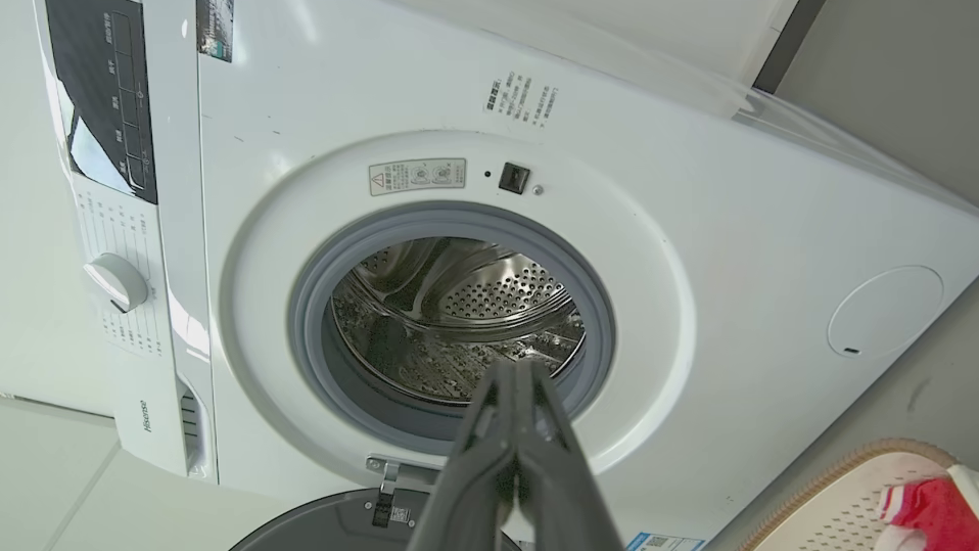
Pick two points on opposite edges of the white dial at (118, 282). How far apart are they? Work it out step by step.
Actual size ≈ 5.4 cm
Edges: (102, 255), (133, 307)
Apparent size = √((133 - 102)² + (307 - 255)²) = 61 px
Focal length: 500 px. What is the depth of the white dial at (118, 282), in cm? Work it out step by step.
Distance = focal length × actual size / apparent size = 500 × 5.4 / 61 = 44.3 cm
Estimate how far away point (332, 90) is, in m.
0.363
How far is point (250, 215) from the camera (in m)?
0.429
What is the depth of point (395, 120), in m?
0.375
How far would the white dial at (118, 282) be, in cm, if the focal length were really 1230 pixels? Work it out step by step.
Distance = focal length × actual size / apparent size = 1230 × 5.4 / 61 = 108.9 cm
